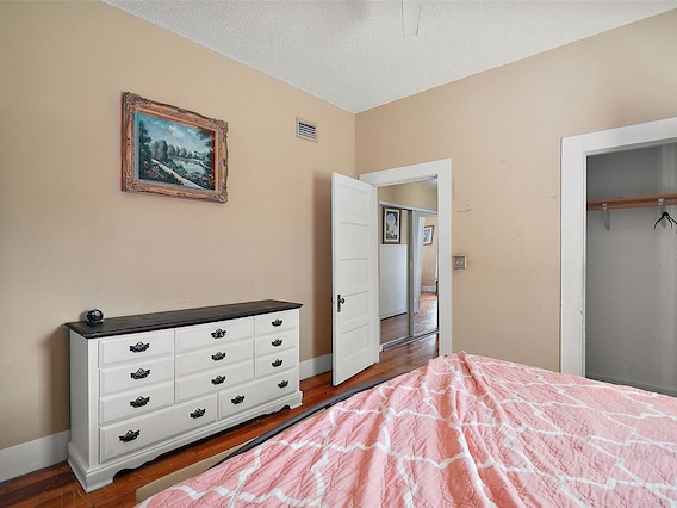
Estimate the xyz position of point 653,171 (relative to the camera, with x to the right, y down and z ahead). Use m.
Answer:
(2.83, -0.74, 3.21)

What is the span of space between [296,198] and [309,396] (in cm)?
189

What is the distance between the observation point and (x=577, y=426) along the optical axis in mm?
1254

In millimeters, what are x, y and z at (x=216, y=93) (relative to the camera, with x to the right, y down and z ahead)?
(-1011, -1326, 2929)

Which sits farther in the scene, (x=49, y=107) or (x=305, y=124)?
(x=305, y=124)

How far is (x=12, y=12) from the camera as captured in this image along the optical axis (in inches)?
79.1

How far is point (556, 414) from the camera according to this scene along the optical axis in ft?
4.41

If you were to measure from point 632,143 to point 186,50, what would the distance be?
335cm

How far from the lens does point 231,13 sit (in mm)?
2429

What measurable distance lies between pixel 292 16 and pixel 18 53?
1654 millimetres

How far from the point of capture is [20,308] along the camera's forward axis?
204 centimetres

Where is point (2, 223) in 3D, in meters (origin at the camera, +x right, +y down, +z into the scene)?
(-1.89, -0.17, 1.99)

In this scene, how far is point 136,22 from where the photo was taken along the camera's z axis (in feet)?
8.11

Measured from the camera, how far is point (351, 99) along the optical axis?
3.79m

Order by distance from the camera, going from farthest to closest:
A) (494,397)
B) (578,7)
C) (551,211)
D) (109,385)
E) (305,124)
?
(305,124)
(551,211)
(578,7)
(109,385)
(494,397)

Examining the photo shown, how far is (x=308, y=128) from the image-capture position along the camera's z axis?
3662mm

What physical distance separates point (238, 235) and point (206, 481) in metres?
2.31

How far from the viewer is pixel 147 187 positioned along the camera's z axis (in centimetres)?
250

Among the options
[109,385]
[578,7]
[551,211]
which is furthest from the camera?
[551,211]

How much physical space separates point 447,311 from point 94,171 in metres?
3.03

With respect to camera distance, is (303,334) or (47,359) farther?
(303,334)

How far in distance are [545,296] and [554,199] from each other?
0.78 m

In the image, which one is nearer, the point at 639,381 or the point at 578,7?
the point at 578,7
